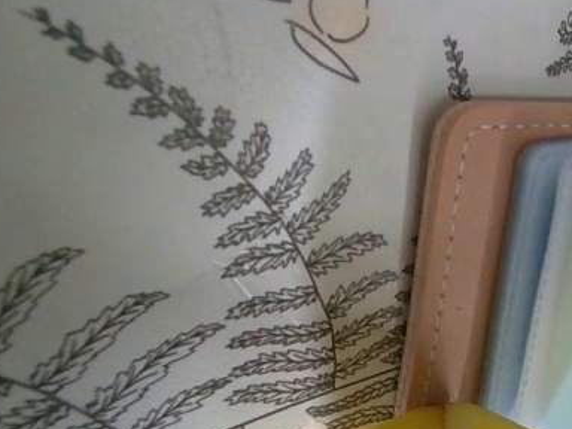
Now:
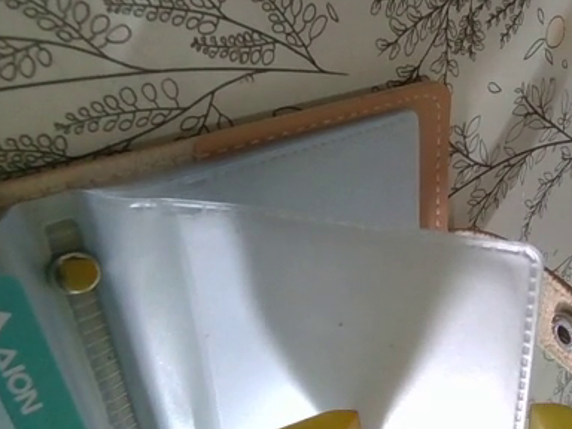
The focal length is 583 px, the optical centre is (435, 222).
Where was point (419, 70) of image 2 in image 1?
out of view
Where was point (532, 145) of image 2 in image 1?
out of view
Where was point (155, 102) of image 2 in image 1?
out of view
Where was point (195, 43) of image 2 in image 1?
out of view
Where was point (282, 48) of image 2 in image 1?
out of view
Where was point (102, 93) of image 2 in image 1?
out of view
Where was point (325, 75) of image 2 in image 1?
out of view
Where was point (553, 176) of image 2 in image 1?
out of view
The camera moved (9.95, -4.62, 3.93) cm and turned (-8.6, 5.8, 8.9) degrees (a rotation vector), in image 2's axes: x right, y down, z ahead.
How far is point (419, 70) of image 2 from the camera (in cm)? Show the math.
Match in image 1: out of view, so can't triangulate
Depth by eye ≈ 12.8 cm
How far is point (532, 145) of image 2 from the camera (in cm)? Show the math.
Match in image 1: out of view, so can't triangulate
Depth by eye ≈ 17.2 cm
